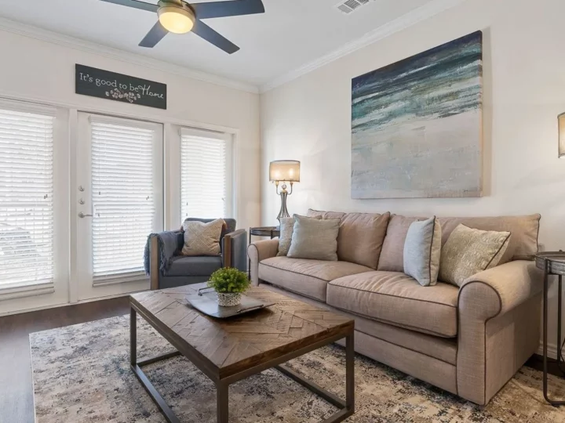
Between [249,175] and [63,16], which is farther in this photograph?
[249,175]

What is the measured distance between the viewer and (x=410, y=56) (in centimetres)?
289

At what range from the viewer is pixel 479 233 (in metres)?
2.02

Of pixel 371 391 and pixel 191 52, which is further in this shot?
pixel 191 52

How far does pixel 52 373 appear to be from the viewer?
2129 millimetres

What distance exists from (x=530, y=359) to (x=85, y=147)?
437 centimetres

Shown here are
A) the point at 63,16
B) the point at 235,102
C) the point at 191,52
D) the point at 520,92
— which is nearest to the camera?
the point at 520,92

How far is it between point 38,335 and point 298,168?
283cm

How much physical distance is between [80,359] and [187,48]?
3088mm

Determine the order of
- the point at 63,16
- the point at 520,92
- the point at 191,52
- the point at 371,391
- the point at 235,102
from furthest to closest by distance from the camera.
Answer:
the point at 235,102 > the point at 191,52 > the point at 63,16 > the point at 520,92 > the point at 371,391

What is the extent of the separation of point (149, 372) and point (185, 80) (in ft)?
11.3

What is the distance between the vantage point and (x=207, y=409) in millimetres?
1699

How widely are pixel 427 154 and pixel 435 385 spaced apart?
179cm

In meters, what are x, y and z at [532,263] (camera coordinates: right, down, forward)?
(1.52, 0.32, 1.93)

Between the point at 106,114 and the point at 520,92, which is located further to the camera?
the point at 106,114

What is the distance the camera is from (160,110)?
4128 mm

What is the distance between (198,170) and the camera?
4468 millimetres

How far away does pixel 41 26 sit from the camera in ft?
11.0

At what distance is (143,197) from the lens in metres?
4.07

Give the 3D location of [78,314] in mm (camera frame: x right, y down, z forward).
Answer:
(-1894, 965, 3294)

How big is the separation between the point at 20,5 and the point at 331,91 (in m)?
2.88

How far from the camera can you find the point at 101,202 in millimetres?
3808

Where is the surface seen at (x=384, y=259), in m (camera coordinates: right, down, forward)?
(0.82, 0.39, 2.63)
